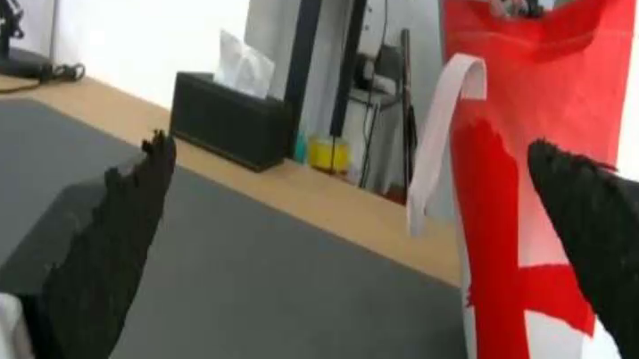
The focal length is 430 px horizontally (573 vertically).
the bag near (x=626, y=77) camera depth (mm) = 236
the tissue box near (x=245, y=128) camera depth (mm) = 866
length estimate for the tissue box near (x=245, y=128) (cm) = 26.2
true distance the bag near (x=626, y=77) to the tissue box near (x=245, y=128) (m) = 0.706
